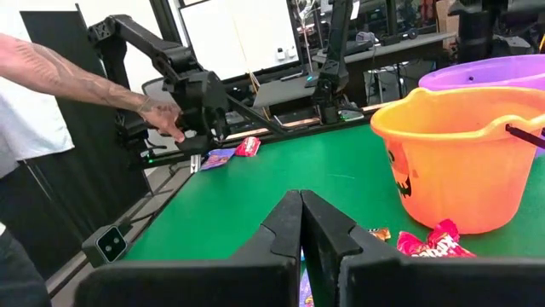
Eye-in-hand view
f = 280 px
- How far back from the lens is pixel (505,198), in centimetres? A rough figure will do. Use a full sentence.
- Pixel (505,198) lies at roughly 27cm from the camera.
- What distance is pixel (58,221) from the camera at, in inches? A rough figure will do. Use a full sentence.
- Pixel (58,221) sits 77in from the camera.
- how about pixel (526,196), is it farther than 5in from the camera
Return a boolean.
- true
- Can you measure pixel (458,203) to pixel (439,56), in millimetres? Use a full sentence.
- The segment joining pixel (458,203) and pixel (439,56) has a length of 1068mm.
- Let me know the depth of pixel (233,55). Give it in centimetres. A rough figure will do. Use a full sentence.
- The camera sees pixel (233,55) at a depth of 309cm.
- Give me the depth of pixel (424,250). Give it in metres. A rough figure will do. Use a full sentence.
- Seen from the camera, pixel (424,250) lies at a depth of 0.27m.
